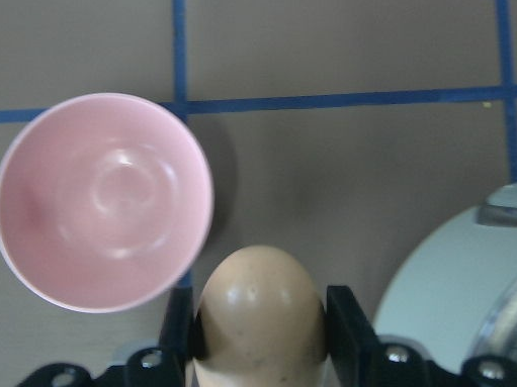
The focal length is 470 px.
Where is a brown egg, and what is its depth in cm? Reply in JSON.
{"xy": [261, 316], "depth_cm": 13.9}
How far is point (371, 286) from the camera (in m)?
0.33
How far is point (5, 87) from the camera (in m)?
0.35
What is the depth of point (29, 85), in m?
0.35
